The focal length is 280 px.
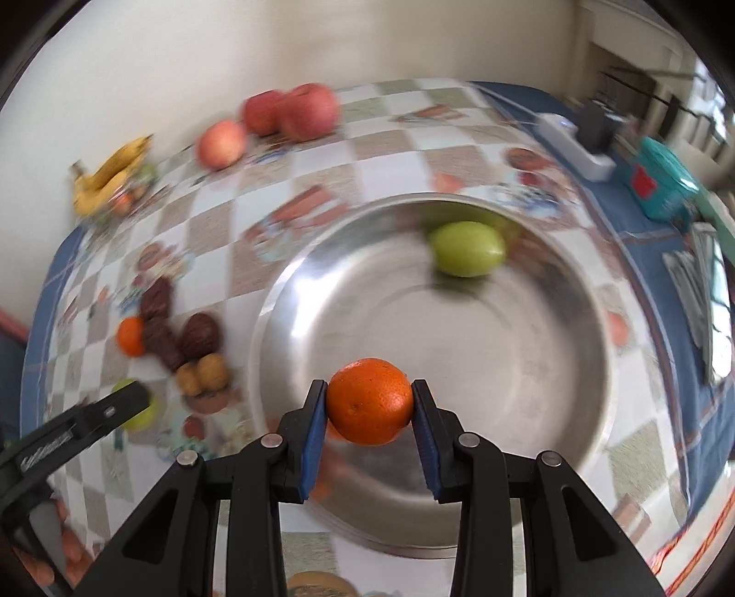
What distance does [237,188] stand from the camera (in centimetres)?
27.2

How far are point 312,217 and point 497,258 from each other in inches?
6.17

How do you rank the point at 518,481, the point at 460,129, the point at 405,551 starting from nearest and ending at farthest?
the point at 518,481, the point at 405,551, the point at 460,129

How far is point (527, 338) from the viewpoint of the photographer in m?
0.172

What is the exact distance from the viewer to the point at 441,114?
29.9 cm

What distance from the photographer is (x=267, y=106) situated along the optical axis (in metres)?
0.286

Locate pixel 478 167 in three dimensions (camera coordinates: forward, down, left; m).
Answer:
(0.233, -0.144, -0.110)

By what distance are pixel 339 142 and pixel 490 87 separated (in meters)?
0.315

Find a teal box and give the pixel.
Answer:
(662, 183)

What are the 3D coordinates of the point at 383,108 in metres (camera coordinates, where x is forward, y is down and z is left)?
(0.319, -0.292, -0.024)

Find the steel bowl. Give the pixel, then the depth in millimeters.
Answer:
(584,367), 142 millimeters

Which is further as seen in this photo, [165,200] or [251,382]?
[165,200]

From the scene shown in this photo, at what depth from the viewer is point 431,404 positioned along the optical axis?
98 millimetres

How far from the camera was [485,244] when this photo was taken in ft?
0.551

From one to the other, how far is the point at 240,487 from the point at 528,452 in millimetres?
163

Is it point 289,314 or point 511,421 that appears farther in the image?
point 289,314

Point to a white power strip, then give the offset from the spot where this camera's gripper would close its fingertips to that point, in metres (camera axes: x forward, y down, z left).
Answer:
[573,142], offset (0.092, -0.245, -0.249)

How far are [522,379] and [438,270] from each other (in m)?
0.099

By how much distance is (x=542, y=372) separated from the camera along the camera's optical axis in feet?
0.525

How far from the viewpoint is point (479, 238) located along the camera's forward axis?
0.169m
